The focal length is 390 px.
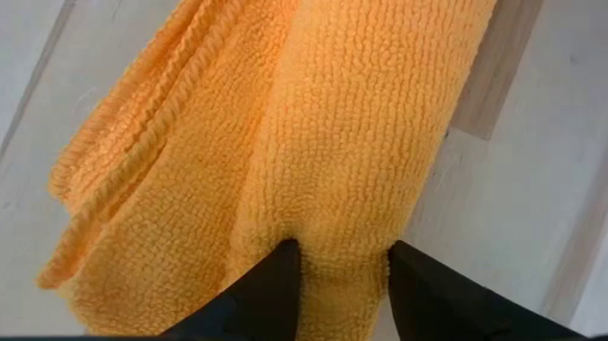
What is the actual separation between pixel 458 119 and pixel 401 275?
2.10 inches

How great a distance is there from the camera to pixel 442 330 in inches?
2.73

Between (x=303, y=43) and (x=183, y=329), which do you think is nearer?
(x=183, y=329)

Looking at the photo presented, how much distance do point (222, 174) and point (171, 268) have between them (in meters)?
0.030

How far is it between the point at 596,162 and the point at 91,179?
147 millimetres

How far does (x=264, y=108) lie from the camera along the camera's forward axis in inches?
4.39

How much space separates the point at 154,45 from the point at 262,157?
0.044 metres

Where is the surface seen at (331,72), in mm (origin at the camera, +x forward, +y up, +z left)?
(99, 24, -7)

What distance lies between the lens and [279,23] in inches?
4.48

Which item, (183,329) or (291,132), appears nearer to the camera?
(183,329)

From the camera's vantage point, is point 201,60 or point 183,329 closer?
point 183,329

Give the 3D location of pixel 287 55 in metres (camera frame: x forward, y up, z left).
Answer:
(0.106, 0.031, 0.004)

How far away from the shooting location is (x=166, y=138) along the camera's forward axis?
0.109 metres

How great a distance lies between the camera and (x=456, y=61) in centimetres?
9.9

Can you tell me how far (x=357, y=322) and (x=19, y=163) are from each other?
106 millimetres

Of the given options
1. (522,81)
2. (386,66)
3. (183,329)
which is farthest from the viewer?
(522,81)

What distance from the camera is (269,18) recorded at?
4.46 inches

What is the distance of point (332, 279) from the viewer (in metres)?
0.101

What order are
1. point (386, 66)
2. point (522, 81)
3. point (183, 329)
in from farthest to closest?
point (522, 81), point (386, 66), point (183, 329)

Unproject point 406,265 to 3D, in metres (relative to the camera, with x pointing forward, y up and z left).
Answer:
(0.088, -0.022, -0.023)

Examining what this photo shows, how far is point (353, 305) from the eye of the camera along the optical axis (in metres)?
0.102

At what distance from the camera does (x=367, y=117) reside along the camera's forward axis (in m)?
0.098
